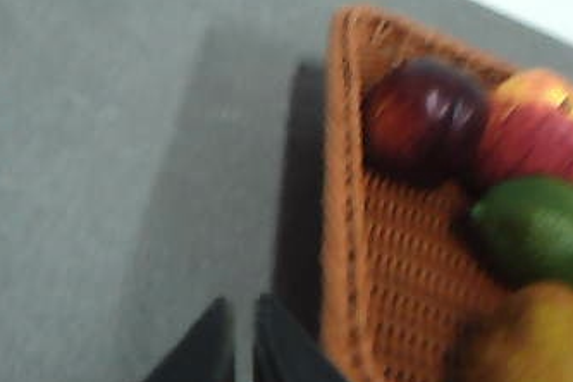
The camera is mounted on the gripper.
Which direction along each gripper axis, and how far, to get the fingertips on the orange-brown fruit near (544, 372)? (Unit: centimetres)
10 cm to the right, then 10 cm down, then 12 cm forward
Sideways, where's the green fruit near (561, 233) compared to the fingertips? (Unit: centimetres)
14 cm to the right
Give the straight-line distance between the wicker basket near (394, 286) and the tool tip. (Unit: centimetres)
23 cm
How far to the left or right of where the gripper is pointing is the dark purple fruit near (424, 117)? (Unit: centimetres)
9 cm to the right
Side offset from my fingertips to the red fruit near (548, 128)? (Unit: centimetres)
15 cm to the right
How far is it, along the gripper's heading, from the fingertips to the dark purple fruit near (424, 117)? (Unit: centimetres)
25 cm
